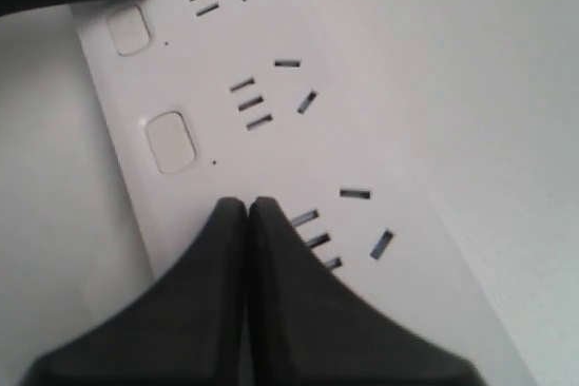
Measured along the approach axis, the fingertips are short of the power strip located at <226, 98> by 0.04 metres.
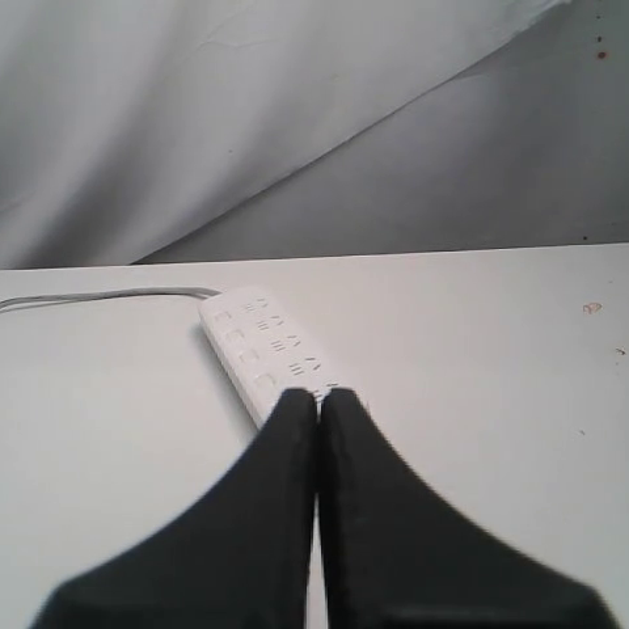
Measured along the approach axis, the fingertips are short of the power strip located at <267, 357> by 0.36 metres.
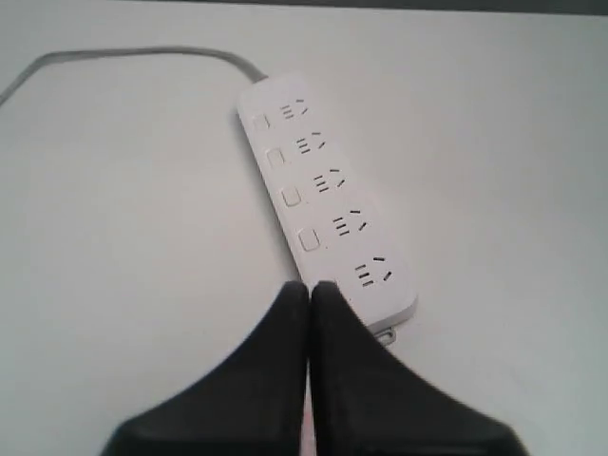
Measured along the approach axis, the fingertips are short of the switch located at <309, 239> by 0.21 metres.
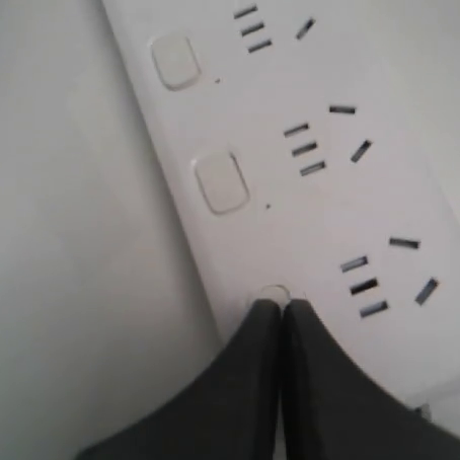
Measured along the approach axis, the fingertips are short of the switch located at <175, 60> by 0.06 metres.
